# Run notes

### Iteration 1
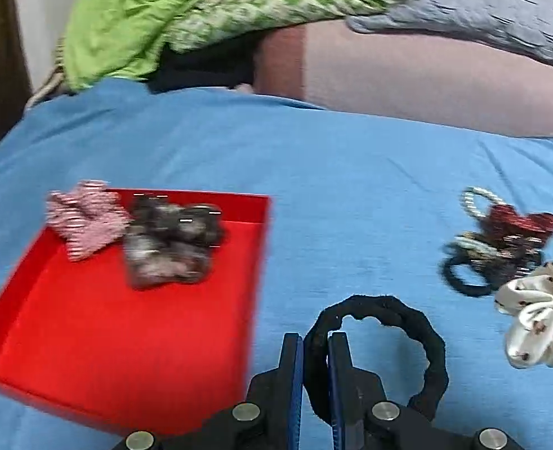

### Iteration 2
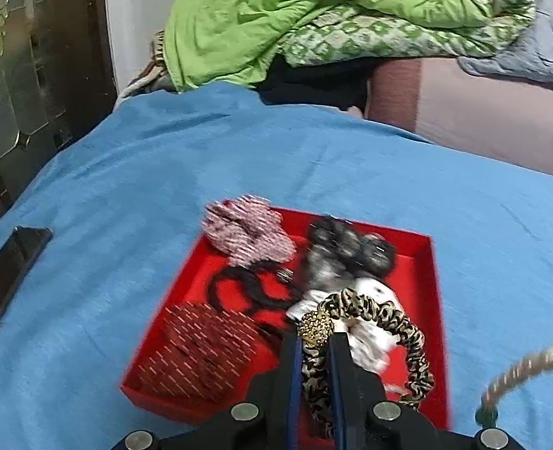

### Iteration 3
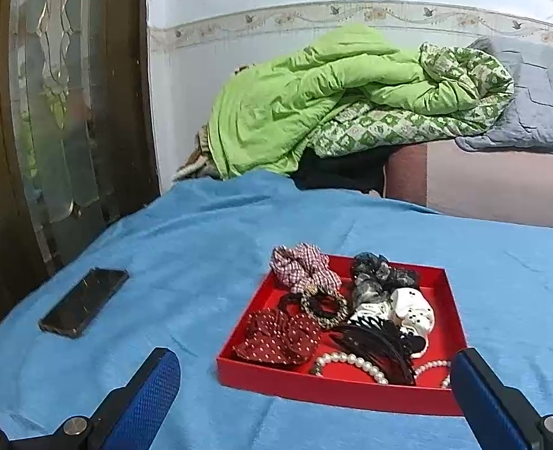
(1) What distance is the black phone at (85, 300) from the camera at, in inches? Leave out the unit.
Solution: 16.8
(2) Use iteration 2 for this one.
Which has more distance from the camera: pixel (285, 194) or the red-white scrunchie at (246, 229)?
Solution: pixel (285, 194)
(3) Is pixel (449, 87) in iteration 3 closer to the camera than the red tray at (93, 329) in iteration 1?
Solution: No
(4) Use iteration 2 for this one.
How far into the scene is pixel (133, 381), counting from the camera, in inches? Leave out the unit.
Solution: 8.6
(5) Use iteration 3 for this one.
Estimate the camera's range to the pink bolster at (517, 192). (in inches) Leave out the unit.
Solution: 27.3
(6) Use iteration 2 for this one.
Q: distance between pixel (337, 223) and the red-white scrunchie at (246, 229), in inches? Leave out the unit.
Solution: 3.7
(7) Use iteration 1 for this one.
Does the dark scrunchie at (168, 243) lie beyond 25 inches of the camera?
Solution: No
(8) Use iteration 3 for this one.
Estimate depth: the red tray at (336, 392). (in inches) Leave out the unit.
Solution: 10.5
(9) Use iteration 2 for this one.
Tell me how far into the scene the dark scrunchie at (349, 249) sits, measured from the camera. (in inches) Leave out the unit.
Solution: 12.1
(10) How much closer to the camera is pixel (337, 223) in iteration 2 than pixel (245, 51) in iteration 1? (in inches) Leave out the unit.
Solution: 13.7
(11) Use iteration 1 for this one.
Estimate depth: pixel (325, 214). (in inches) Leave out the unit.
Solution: 14.7
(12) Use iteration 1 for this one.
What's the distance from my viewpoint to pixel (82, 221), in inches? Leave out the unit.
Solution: 12.2
